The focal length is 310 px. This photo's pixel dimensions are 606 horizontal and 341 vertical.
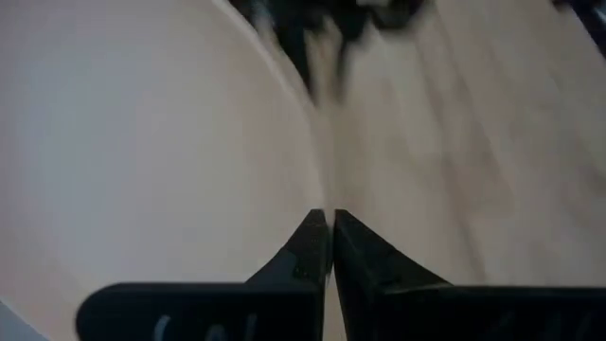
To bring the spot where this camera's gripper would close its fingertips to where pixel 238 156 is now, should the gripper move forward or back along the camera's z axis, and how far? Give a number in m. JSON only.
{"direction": "forward", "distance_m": 0.023}

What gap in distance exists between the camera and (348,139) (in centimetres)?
40.7

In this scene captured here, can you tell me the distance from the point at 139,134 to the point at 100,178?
0.03 m

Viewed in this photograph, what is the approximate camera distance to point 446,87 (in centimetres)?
39.8

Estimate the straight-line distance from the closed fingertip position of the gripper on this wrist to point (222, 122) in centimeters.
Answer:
6.5

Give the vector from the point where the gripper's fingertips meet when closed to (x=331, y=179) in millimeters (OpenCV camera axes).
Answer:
(24, -12, 286)

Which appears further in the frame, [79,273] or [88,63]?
[79,273]

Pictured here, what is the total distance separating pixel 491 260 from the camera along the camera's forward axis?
12.77 inches

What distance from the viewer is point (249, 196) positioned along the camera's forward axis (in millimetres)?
134

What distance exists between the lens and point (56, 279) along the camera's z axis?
157 millimetres

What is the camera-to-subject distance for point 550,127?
35.2 cm

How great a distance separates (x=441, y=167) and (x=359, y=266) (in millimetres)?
335

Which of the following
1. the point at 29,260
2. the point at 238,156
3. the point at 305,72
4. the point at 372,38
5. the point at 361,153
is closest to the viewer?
the point at 238,156

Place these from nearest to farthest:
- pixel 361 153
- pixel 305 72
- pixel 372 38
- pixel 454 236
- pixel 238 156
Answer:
1. pixel 238 156
2. pixel 305 72
3. pixel 454 236
4. pixel 361 153
5. pixel 372 38

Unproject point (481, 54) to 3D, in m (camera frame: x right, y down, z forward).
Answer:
(0.233, -0.158, 0.401)

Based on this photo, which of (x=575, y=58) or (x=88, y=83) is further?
(x=575, y=58)

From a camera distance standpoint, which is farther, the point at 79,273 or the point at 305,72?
the point at 305,72

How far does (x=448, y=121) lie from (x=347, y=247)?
0.36m

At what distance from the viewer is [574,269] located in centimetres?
30.5

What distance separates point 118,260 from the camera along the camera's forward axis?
0.15 meters

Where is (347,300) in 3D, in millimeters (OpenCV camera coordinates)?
(11, 34, 83)

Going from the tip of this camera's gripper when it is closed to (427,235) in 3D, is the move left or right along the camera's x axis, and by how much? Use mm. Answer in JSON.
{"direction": "right", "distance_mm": 129}

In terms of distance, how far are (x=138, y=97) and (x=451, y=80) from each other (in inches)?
15.12

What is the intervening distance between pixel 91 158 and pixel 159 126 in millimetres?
41

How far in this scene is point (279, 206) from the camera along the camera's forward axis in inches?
5.12

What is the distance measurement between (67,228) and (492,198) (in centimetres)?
38.3

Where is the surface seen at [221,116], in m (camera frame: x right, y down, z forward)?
(-0.036, -0.025, 0.131)
